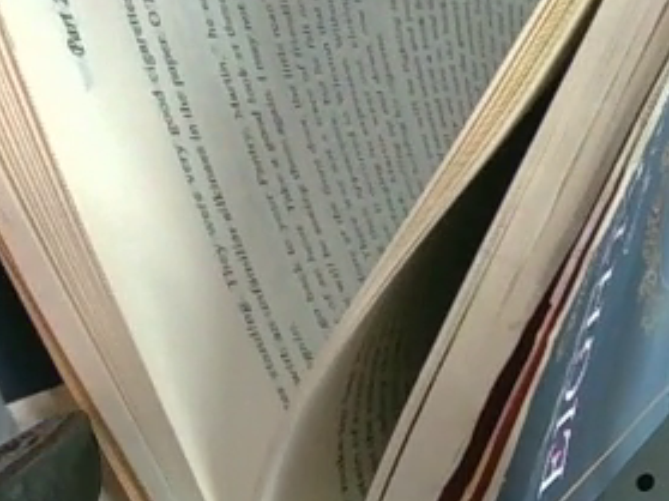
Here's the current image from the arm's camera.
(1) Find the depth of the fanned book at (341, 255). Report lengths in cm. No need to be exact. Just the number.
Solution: 19
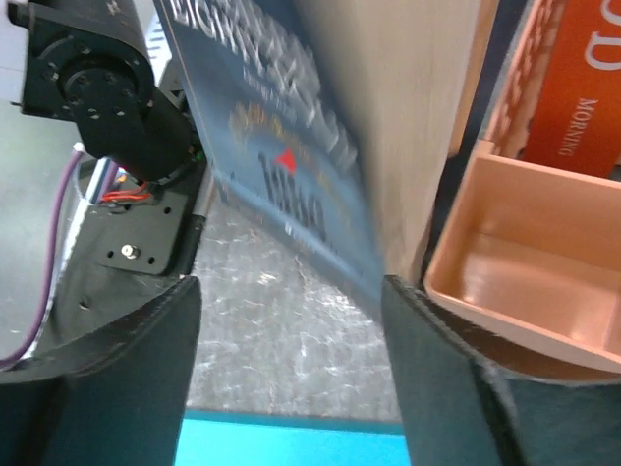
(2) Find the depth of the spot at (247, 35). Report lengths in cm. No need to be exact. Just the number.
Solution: 15
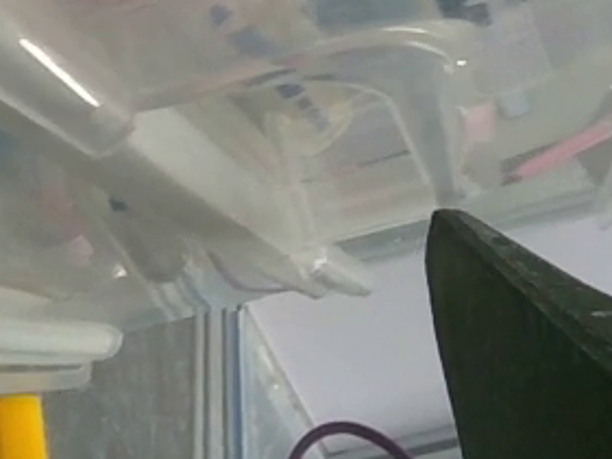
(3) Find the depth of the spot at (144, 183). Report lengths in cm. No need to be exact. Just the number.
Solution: 11
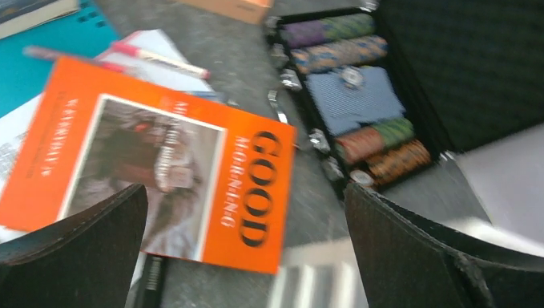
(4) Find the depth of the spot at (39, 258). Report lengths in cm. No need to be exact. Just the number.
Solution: 7
